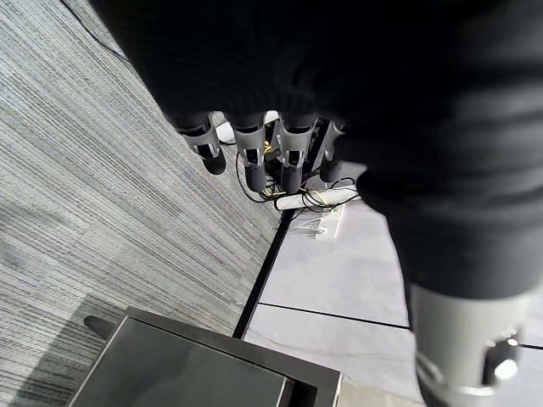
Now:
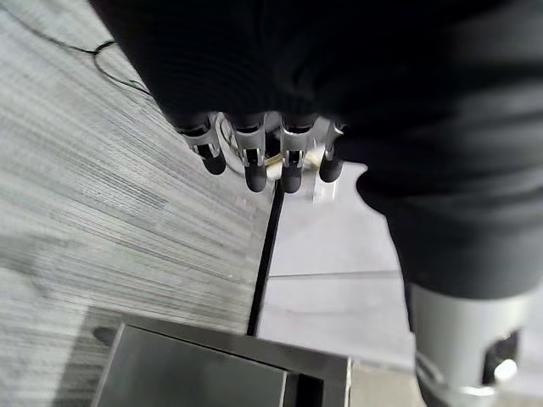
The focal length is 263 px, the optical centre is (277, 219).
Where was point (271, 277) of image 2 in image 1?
[260, 304]
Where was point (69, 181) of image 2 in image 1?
[103, 175]
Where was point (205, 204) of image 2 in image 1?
[215, 221]
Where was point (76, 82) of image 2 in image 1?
[131, 93]
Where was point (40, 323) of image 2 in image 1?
[39, 302]
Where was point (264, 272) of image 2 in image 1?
[255, 298]
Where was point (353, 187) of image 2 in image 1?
[354, 233]
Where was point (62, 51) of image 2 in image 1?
[126, 65]
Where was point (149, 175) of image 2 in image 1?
[173, 185]
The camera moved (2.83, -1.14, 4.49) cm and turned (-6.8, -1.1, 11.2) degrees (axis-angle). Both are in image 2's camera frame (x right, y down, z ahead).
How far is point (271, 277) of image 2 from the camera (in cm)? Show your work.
Match in image 1: (260, 304)
Lens distortion: small
Corrected for the turn = (260, 304) rotated by (6.8, 1.1, -11.2) degrees = (279, 272)
Disparity in x = 279 - 271 = 8 px, too small to triangulate
Estimated depth ≈ 84.1 cm
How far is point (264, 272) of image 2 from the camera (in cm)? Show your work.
Match in image 1: (255, 298)
Lens distortion: small
Corrected for the turn = (255, 298) rotated by (6.8, 1.1, -11.2) degrees = (273, 267)
Disparity in x = 273 - 264 = 9 px, too small to triangulate
Estimated depth ≈ 86.8 cm
